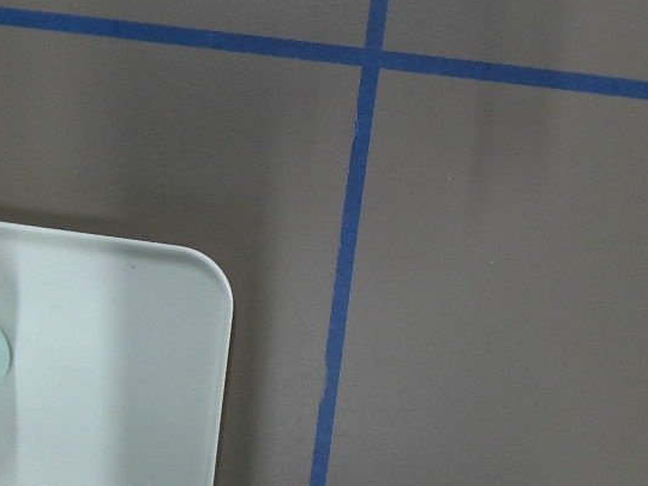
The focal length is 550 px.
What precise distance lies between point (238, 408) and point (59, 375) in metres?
0.11

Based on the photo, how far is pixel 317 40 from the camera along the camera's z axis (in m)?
0.32

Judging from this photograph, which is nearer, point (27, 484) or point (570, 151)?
point (570, 151)

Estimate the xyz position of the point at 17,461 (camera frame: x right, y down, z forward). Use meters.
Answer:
(-0.194, 0.138, 0.350)

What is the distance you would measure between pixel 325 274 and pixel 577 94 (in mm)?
177

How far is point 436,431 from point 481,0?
10.02 inches

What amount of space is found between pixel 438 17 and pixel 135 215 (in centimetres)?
21.0

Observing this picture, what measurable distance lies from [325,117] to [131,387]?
0.20 m

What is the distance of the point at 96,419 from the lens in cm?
34.5

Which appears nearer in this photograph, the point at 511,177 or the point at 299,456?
the point at 511,177

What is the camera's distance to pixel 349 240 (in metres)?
0.33

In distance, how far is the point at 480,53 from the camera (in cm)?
31.3

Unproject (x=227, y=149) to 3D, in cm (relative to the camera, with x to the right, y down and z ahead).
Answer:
(-5.6, -5.5, 32.5)

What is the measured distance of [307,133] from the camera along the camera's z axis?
32.2 centimetres

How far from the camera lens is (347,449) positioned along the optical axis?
0.34 meters

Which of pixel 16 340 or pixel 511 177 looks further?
pixel 16 340

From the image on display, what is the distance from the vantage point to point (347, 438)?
1.124ft

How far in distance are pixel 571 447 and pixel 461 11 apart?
268 millimetres

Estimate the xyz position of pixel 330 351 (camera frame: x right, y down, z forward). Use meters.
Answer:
(0.004, 0.066, 0.337)

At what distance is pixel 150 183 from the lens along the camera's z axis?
0.33 m

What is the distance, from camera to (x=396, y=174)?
1.059 ft
